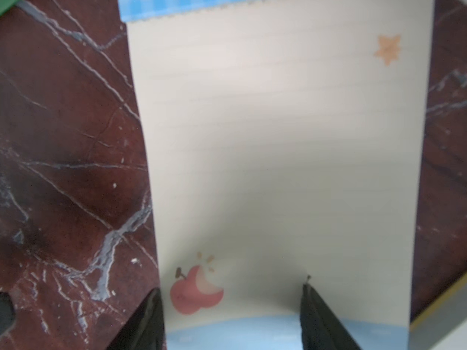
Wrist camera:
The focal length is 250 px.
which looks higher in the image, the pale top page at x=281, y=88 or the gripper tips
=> the pale top page at x=281, y=88
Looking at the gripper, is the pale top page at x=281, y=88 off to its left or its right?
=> right
